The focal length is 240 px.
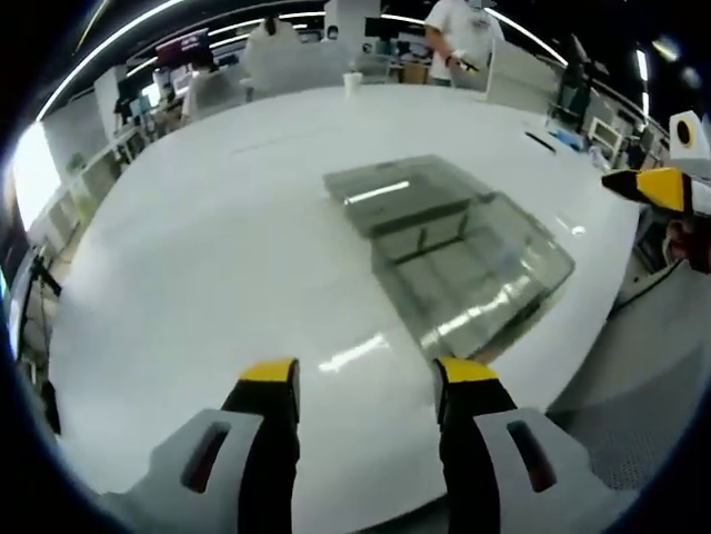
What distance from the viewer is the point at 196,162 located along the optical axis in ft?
1.281

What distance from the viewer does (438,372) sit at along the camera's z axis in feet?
0.303

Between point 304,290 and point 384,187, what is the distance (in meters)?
0.149

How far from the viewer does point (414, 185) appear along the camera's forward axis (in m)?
0.269

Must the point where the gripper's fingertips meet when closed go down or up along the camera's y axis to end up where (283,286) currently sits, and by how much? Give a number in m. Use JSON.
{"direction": "up", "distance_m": 0.026}

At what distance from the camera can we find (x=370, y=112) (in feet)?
1.751

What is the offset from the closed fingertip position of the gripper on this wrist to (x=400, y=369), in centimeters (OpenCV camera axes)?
(2.8, 2.9, 3.1)

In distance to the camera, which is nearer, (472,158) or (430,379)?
(430,379)

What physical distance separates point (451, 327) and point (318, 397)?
11.5 cm

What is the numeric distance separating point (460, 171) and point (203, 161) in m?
0.492

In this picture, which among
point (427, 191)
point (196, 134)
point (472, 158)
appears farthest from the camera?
point (196, 134)

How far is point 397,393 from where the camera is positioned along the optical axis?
14.4cm

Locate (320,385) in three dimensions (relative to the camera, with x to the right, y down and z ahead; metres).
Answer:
(-0.031, 0.089, 0.147)

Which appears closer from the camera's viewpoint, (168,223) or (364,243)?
(364,243)

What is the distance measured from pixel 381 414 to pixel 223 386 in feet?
0.394

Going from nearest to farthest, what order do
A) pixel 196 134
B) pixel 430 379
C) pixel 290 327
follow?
1. pixel 430 379
2. pixel 290 327
3. pixel 196 134

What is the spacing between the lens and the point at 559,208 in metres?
0.288

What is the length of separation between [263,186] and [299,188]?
0.192 ft

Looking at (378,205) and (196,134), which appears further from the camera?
(196,134)

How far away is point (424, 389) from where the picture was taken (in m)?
0.144

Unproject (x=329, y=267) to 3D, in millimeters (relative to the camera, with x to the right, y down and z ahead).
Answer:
(-32, 8, 214)

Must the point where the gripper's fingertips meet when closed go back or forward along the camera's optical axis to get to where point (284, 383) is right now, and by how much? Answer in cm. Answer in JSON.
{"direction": "back", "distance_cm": 4.4}

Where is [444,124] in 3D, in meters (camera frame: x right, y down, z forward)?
(0.199, -0.335, 0.497)

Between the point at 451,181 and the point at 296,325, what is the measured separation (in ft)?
0.790

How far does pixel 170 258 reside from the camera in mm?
219

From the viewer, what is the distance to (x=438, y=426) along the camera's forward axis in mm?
126

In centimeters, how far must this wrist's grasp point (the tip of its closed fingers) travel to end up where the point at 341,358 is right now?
4.5
